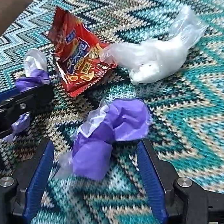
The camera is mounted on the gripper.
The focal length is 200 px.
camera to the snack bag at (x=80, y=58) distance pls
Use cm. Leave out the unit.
18.7

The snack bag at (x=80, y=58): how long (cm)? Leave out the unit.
6.9

